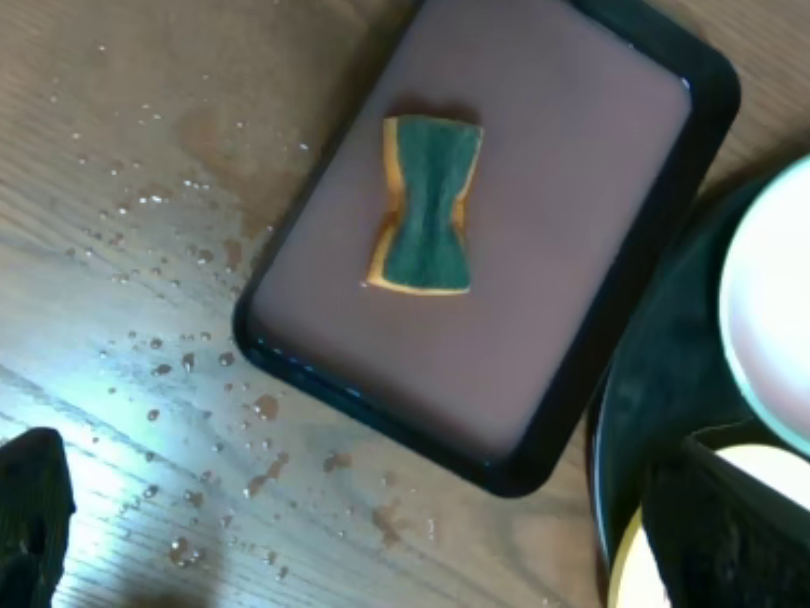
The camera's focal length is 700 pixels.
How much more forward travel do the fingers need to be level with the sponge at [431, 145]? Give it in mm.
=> 277
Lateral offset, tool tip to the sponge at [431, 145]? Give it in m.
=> 0.039 to the right
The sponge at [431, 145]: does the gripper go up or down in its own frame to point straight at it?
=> down
